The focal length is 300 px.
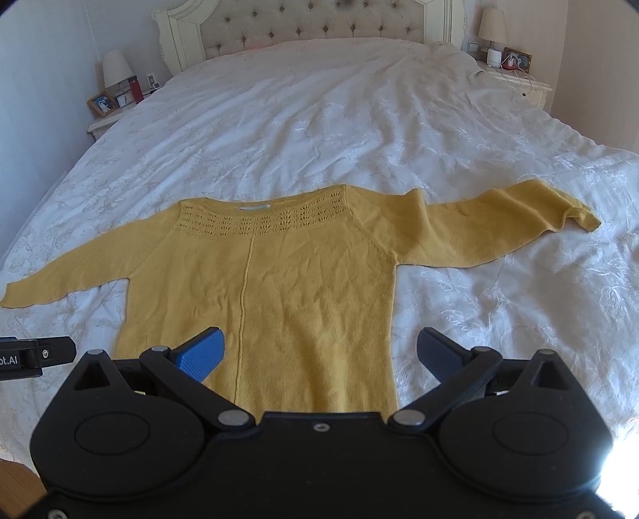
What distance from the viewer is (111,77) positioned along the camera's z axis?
122.6cm

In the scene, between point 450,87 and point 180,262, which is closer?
point 180,262

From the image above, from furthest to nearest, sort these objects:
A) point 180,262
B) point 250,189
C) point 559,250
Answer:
point 250,189, point 180,262, point 559,250

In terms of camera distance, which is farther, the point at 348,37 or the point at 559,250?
the point at 348,37

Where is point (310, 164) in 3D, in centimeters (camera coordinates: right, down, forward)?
(-2.8, -20.1, 57.8)

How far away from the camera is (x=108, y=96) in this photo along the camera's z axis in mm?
1339

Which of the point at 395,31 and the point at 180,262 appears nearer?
the point at 180,262

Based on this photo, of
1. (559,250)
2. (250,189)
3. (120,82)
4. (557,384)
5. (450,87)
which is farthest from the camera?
(120,82)

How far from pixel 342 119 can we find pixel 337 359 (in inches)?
24.52

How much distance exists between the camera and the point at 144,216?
0.524 m

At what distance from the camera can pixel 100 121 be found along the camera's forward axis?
131.8cm

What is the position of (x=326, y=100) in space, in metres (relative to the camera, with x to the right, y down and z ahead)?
(0.007, -0.495, 0.811)

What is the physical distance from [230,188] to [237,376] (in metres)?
0.368

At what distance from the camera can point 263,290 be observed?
396 millimetres

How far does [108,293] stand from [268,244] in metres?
0.298

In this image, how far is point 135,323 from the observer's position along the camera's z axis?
1.231 ft

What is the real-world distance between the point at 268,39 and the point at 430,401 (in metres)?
1.901

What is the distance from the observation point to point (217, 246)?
1.497 feet

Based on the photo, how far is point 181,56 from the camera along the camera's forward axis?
53.45 inches

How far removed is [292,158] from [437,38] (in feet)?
5.190

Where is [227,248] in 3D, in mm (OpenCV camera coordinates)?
(-152, -23, 451)

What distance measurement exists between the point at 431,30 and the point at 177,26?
1540 millimetres

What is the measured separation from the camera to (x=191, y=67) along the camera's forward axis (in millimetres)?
1285
